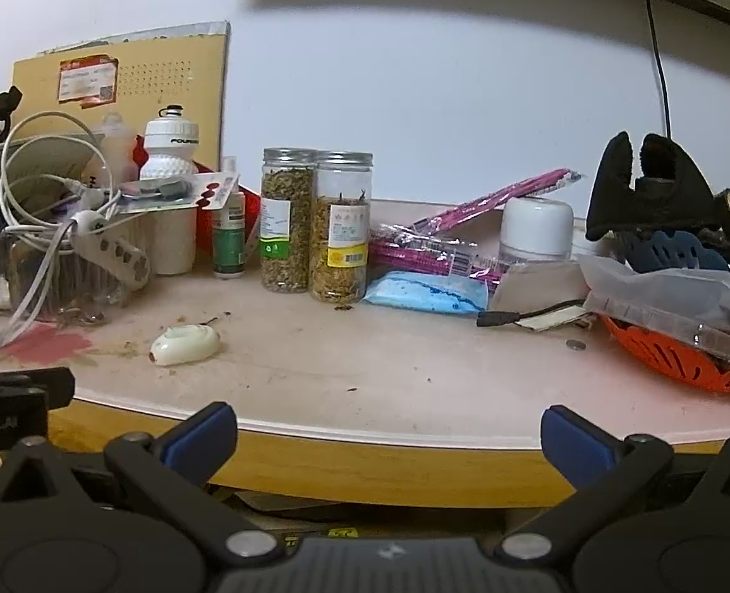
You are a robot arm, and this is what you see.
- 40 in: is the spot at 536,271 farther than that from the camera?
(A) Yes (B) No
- B
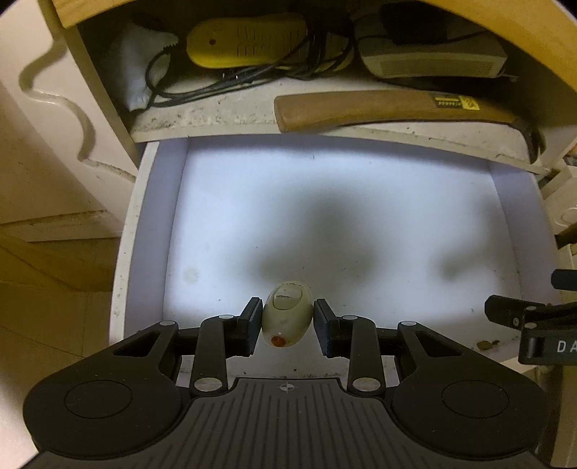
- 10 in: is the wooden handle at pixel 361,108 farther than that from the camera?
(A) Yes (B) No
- B
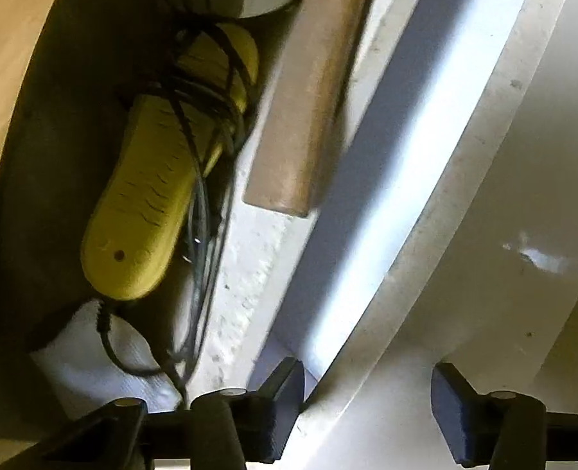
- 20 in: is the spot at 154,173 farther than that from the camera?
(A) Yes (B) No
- B
